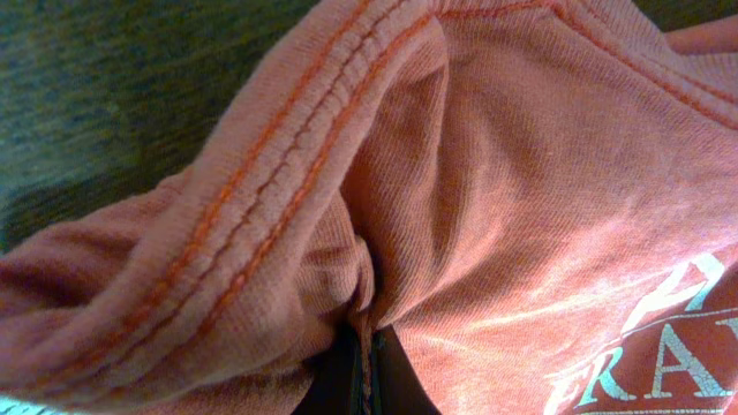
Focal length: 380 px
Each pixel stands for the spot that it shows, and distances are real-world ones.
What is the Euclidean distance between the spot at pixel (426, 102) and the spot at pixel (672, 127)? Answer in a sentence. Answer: The direct distance between the spot at pixel (426, 102) and the spot at pixel (672, 127) works out to 0.081 meters.
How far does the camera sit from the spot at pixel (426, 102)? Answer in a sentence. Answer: Seen from the camera, the spot at pixel (426, 102) lies at a depth of 0.091 meters.
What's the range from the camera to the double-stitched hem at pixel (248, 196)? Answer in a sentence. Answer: The z-distance from the camera to the double-stitched hem at pixel (248, 196) is 0.071 meters.
